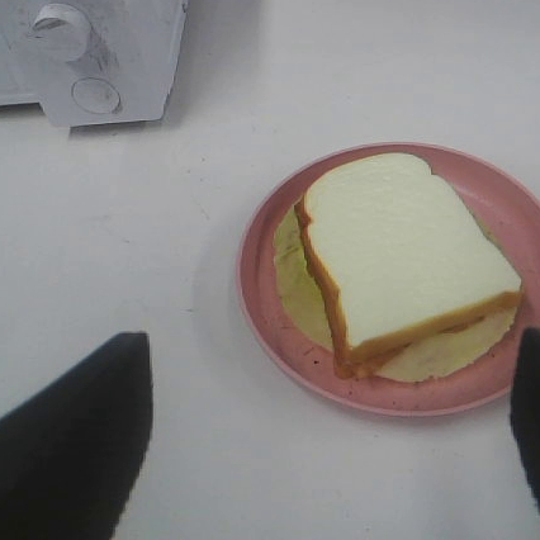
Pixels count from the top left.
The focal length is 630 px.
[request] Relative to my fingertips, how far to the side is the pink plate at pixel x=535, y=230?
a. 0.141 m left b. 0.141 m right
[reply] b. 0.141 m right
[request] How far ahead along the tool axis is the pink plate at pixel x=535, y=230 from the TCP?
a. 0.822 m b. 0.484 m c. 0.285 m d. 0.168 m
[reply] c. 0.285 m
